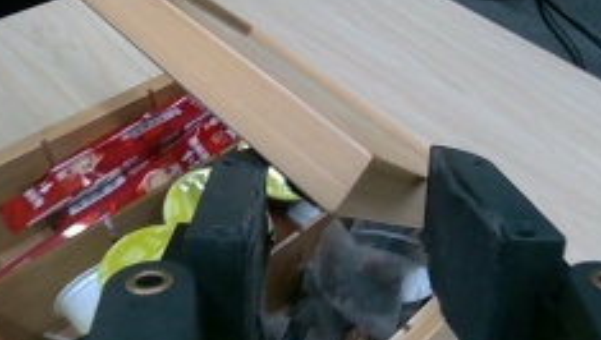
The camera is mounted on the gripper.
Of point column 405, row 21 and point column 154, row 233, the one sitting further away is point column 405, row 21.
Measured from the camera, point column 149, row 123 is 31 centimeters away.
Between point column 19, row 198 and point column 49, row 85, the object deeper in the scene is point column 49, row 85.
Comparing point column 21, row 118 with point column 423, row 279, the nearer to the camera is point column 423, row 279.
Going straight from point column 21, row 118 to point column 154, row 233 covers 22 centimeters.
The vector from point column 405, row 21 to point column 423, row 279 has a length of 34 centimeters.
